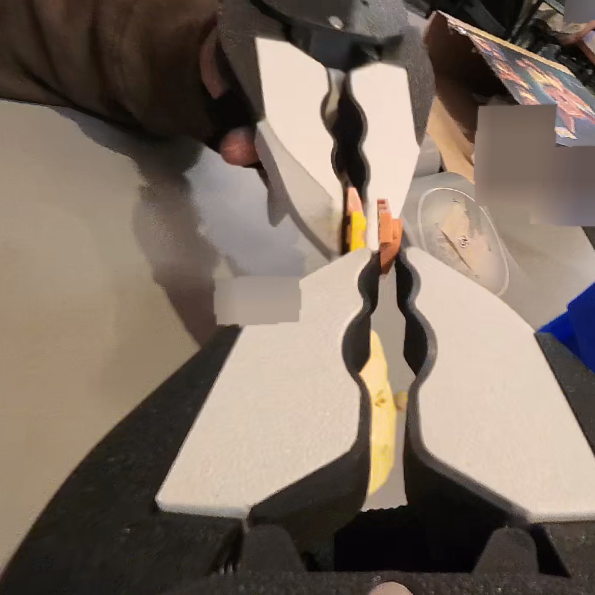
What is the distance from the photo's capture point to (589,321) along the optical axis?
246mm

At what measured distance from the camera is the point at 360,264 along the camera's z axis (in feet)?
0.378

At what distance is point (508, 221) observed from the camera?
465 millimetres

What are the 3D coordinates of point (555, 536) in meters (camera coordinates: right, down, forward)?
(0.034, 0.031, 0.057)

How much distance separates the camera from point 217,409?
82 mm

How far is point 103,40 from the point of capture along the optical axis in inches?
11.43

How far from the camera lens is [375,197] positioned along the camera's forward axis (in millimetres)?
168

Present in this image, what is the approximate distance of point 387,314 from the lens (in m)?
0.323

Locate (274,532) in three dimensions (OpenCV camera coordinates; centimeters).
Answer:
(-0.2, 3.0, 6.3)

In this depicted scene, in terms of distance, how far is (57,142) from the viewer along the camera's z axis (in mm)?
320

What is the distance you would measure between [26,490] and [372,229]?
163 mm

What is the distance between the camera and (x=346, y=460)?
7.1 cm

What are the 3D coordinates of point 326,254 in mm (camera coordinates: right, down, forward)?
(13, -16, 167)
